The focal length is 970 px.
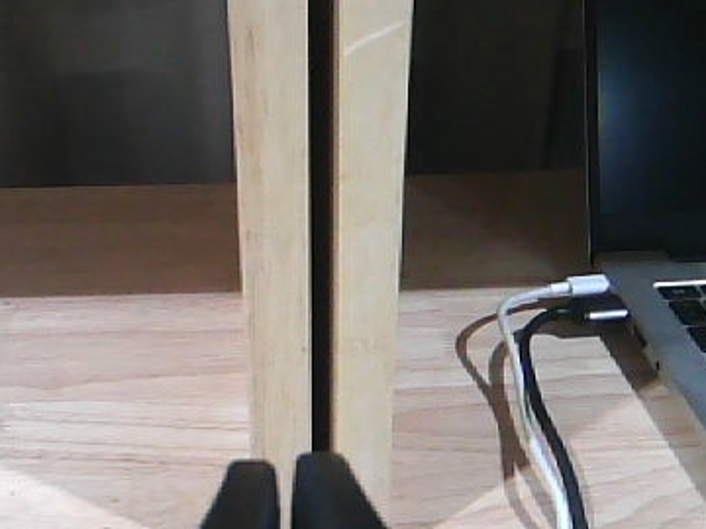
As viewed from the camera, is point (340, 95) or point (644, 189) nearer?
point (340, 95)

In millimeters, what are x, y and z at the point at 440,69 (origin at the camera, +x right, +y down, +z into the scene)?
(54, -123, 618)

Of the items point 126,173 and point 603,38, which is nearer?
point 603,38

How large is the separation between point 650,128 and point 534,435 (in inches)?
7.06

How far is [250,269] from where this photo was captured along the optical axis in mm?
248

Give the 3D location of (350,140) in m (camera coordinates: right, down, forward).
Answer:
(-0.001, -0.030, 0.238)

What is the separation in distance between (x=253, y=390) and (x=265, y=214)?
53 millimetres

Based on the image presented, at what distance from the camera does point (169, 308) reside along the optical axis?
43.8 centimetres

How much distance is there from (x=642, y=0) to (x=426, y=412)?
0.709ft

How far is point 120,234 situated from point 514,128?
0.283 m

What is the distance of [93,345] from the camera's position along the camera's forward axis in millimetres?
411

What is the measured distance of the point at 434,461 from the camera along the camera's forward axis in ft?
1.160

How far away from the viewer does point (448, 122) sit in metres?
0.638

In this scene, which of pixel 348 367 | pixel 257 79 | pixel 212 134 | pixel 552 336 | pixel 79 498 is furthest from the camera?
pixel 212 134

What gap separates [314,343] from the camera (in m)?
0.273

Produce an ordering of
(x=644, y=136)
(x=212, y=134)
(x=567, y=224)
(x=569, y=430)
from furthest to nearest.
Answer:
1. (x=212, y=134)
2. (x=567, y=224)
3. (x=644, y=136)
4. (x=569, y=430)

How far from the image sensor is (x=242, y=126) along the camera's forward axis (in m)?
0.231

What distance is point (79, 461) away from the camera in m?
0.344

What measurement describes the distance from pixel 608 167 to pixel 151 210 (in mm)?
239

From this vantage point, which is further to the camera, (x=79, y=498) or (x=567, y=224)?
(x=567, y=224)

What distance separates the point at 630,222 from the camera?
1.513 feet

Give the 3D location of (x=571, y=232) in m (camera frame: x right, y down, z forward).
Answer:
(0.112, -0.016, 0.510)

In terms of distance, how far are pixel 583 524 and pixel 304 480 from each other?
0.762 feet
